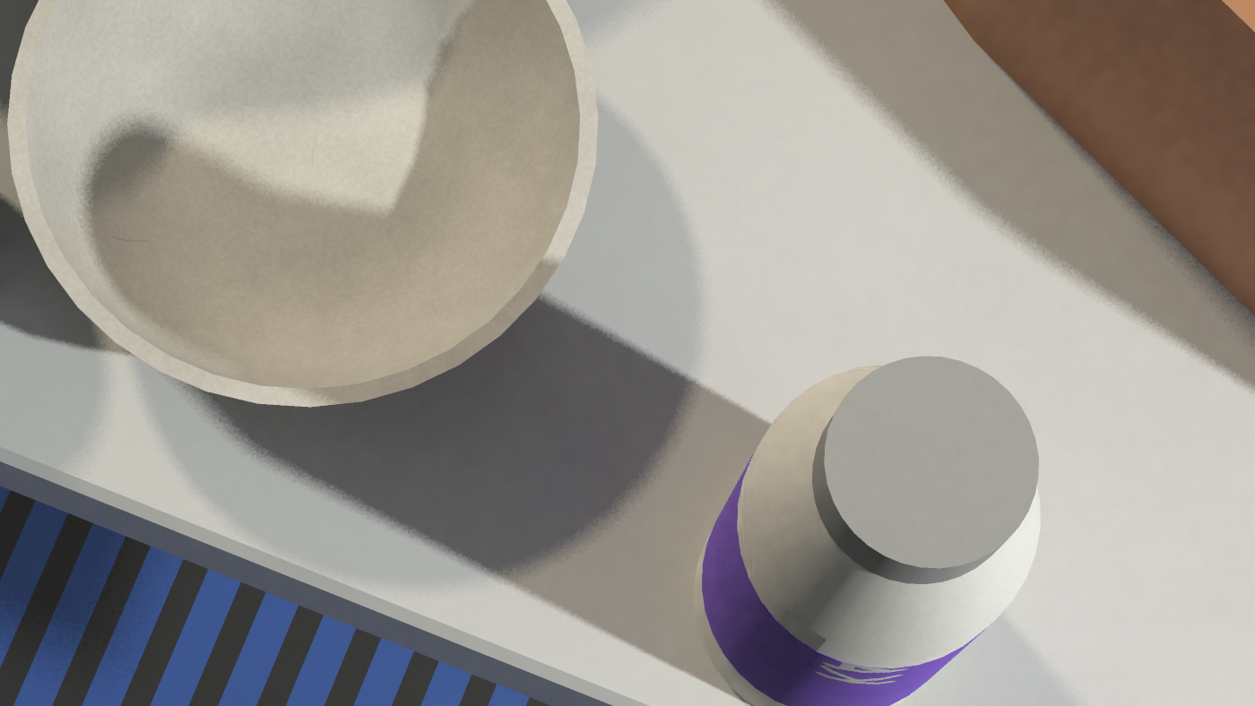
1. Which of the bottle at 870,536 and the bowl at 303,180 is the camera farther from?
It would be the bowl.
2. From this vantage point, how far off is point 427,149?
61.2 cm from the camera.
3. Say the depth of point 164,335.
About 58.5 cm.
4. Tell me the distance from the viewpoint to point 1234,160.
Depth: 57.9 cm.
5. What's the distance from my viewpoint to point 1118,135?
Maybe 61.0 cm.
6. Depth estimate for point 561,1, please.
That's 59.5 cm.
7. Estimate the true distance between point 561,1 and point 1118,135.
It's about 9.8 cm.
